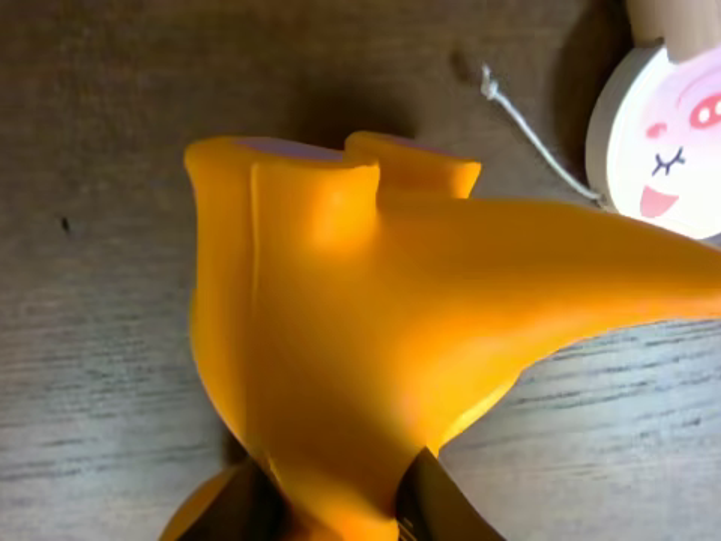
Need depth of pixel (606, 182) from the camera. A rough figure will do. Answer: 112 millimeters
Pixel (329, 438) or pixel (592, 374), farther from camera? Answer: pixel (592, 374)
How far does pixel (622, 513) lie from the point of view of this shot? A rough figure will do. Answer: 167 millimeters
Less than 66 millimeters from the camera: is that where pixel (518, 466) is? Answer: nope
